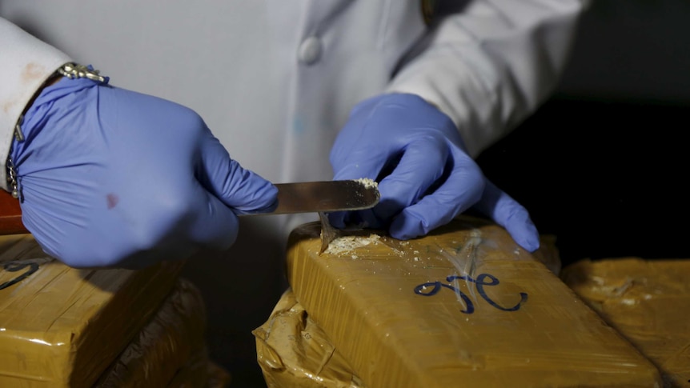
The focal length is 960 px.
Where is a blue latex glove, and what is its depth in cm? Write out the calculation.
Pixel: (126, 178)
Edge pixels: (14, 150), (270, 205)
Span in pixels = √((270 − 14)² + (205 − 150)²) = 262 px
True span ≈ 13.3 cm
Depth = focal length × true span / span in pixels = 960 × 13.3 / 262 = 48.7 cm
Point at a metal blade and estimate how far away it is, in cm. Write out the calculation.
Pixel: (322, 197)
Edge pixels: (236, 211), (377, 190)
Span in pixels = √((377 − 236)² + (211 − 190)²) = 143 px
True span ≈ 7.7 cm
Depth = focal length × true span / span in pixels = 960 × 7.7 / 143 = 51.7 cm
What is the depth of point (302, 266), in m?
0.539
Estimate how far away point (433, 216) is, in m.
0.561
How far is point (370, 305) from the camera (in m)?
0.482
